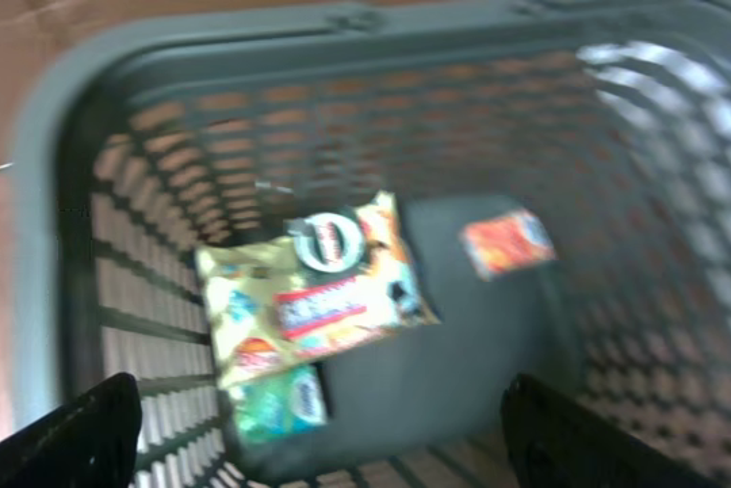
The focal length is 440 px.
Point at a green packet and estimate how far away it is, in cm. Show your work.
Location: (278, 401)
Edges: (235, 417), (321, 393)
Size in pixels = sqrt((321 - 235)^2 + (417 - 393)^2) = 89 px
Real size: about 7.6 cm
Distance = focal length * real size / size in pixels = 440 * 7.6 / 89 = 37.6 cm
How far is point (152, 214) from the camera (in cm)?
29.7
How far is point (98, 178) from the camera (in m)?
0.226
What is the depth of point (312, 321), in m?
0.393
